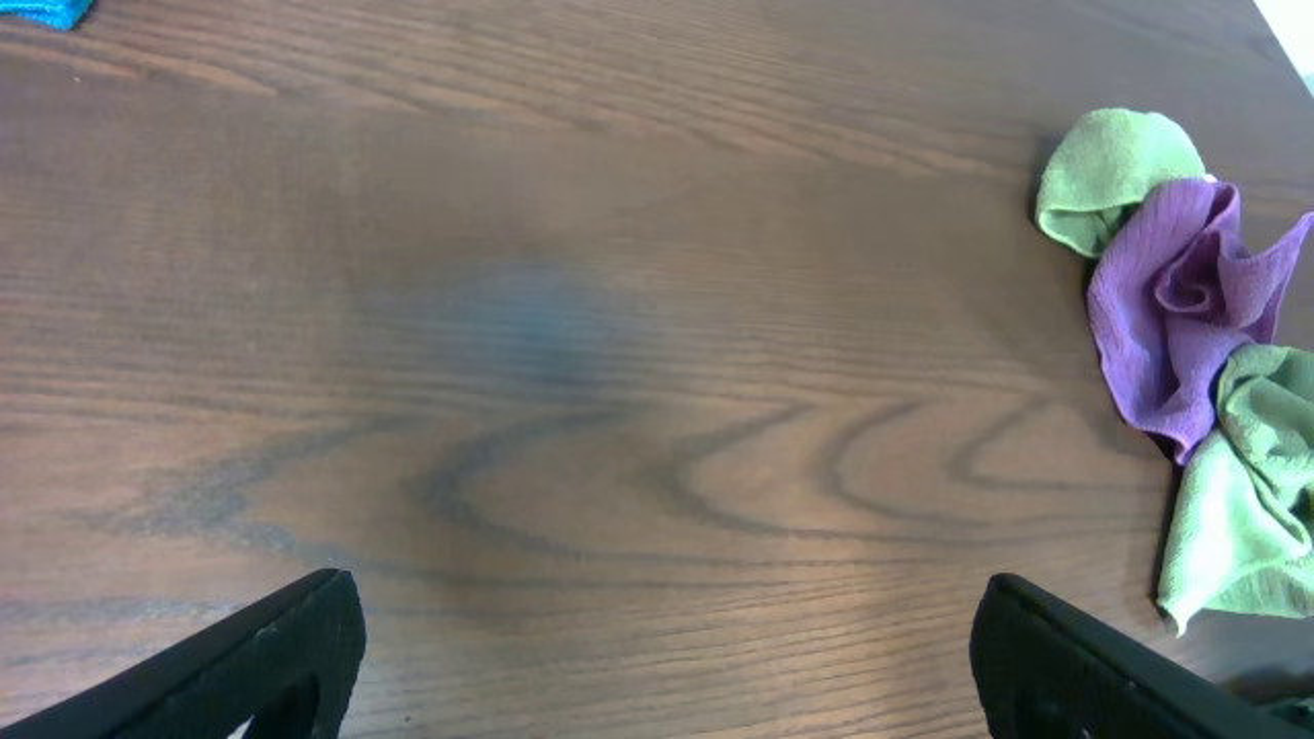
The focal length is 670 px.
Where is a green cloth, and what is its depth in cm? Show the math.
Location: (1124, 152)
Edge pixels: (1040, 226), (1172, 122)
Size in the image = √((1172 − 1040)² + (226 − 122)²) = 168 px
Physical size ≈ 12.0 cm
Distance from the camera = focal length × physical size ÷ size in the image = 670 × 12.0 ÷ 168 = 47.9 cm
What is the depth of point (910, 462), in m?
0.396
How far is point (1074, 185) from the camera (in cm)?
49.6
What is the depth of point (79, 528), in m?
0.256
